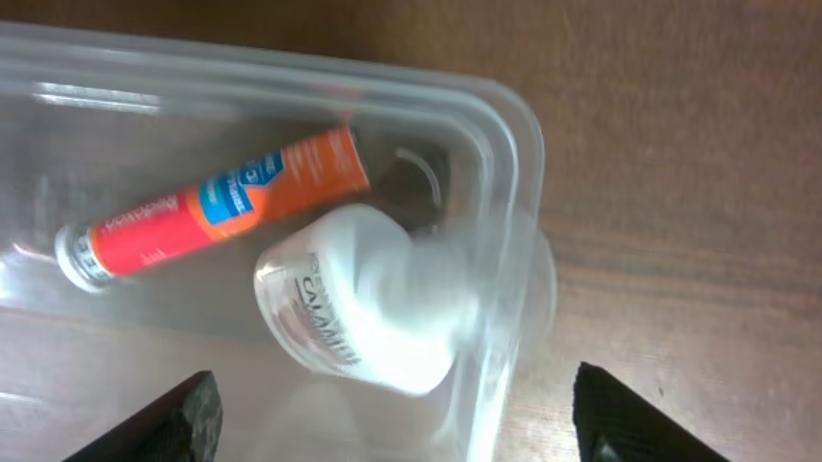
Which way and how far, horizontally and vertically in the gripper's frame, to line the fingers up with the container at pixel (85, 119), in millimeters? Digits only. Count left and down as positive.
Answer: 148, -26
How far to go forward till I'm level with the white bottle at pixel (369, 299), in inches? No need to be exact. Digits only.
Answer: 3
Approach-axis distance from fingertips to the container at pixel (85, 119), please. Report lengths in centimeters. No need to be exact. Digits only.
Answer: 16
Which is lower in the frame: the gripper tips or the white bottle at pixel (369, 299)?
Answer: The gripper tips.
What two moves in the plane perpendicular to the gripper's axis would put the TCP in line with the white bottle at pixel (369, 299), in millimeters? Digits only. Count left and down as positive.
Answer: 4, 20
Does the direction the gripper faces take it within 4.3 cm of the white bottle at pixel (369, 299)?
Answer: Yes.
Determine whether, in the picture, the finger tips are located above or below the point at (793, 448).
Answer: Above.
